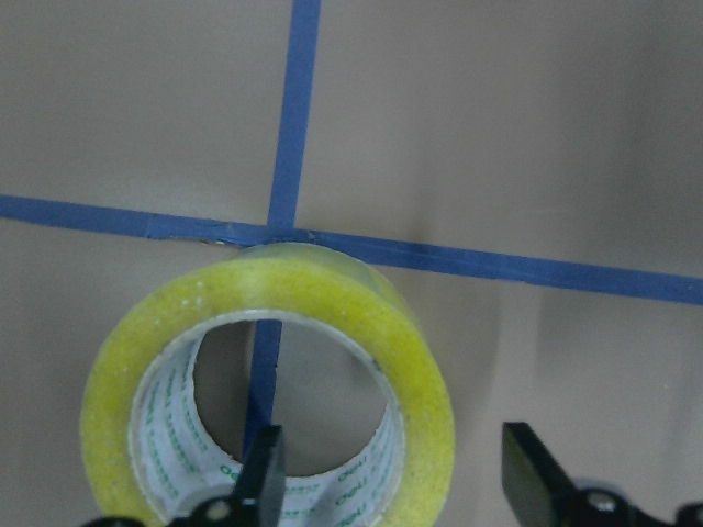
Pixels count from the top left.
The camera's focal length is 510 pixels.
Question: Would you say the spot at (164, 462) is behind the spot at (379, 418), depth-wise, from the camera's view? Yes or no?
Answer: No.

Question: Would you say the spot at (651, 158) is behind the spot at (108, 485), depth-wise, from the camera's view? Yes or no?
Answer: Yes.

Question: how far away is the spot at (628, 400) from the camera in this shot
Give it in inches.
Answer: 7.6 inches.

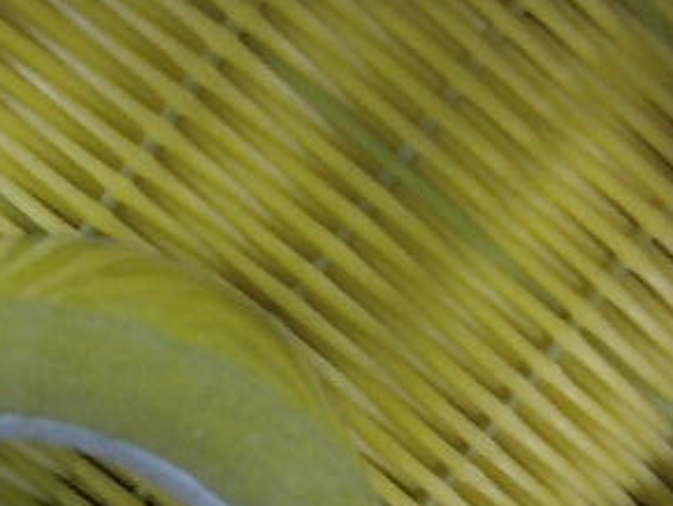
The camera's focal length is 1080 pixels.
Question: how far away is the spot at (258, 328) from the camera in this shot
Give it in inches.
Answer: 6.3 inches.

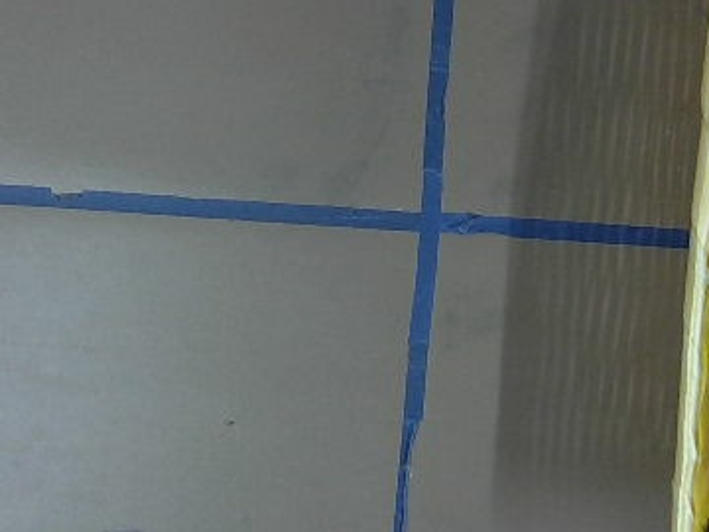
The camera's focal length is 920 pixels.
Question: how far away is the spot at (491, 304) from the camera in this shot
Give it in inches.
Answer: 18.2 inches.

